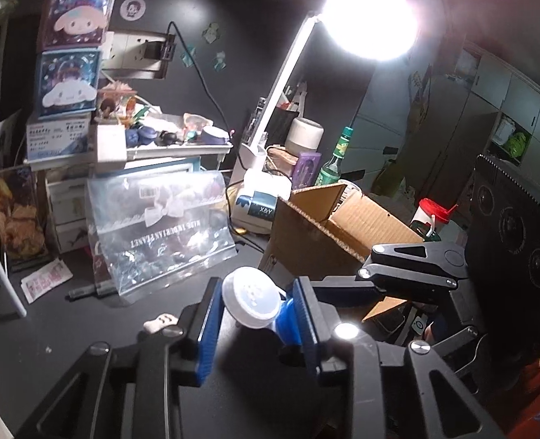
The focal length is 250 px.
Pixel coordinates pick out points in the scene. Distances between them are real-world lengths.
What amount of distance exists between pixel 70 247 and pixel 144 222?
0.145 metres

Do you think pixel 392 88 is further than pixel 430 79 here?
No

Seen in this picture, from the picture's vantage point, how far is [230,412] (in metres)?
0.224

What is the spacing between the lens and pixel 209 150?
413 mm

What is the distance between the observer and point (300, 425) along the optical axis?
0.751 ft

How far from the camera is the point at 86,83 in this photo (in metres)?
0.224

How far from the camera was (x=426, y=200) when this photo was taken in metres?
0.531

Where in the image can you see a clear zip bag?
(161, 227)

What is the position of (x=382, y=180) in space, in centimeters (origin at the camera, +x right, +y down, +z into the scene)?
(77.0, -26.4, 160.2)

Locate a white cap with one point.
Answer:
(253,303)

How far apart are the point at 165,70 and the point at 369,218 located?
493 mm

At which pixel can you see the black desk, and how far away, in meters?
[66,343], 0.205 meters

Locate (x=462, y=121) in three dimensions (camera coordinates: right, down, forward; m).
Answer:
(1.997, -0.991, 1.906)

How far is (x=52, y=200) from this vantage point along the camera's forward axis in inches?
9.86

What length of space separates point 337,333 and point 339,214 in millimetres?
353

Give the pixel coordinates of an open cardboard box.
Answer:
(334,227)

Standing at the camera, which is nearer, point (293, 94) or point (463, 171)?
point (293, 94)

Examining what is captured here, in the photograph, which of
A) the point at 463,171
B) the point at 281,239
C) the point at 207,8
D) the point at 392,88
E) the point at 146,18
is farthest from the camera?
the point at 463,171

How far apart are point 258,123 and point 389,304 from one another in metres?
0.425

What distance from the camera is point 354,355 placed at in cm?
6.6

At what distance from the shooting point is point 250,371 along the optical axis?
27.8 centimetres

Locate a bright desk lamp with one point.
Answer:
(367,17)
